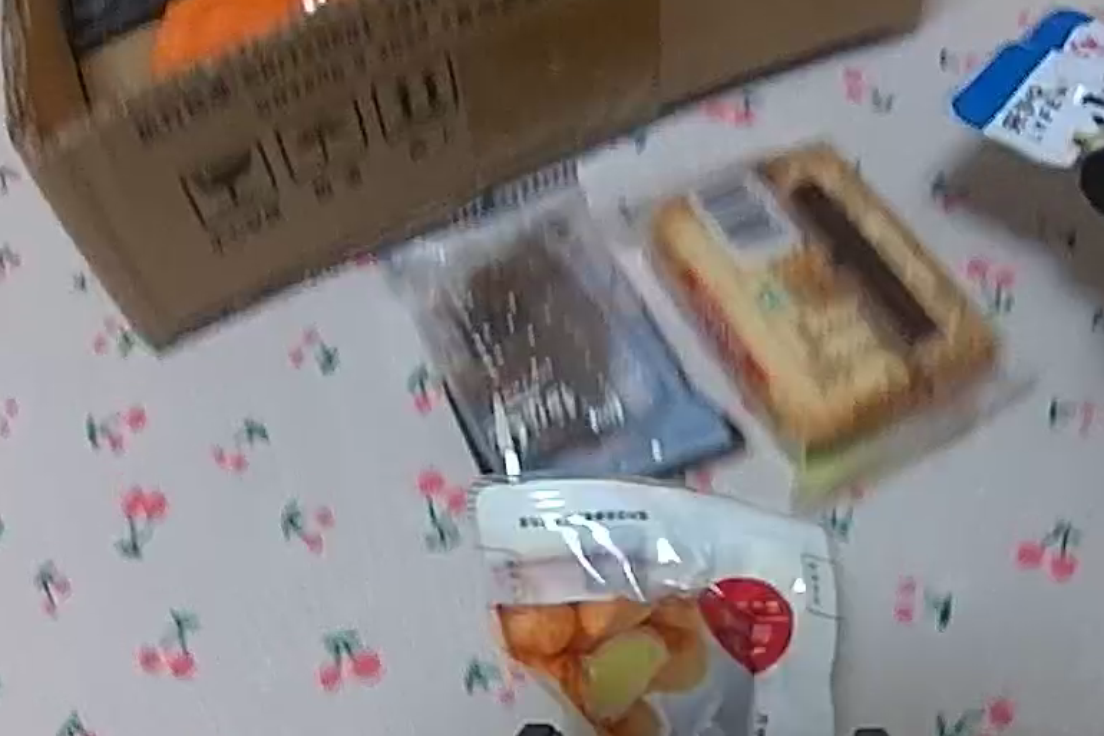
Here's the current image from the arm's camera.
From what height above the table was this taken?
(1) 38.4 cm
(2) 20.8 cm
2
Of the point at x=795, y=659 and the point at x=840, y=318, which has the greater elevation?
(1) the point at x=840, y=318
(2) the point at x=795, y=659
2
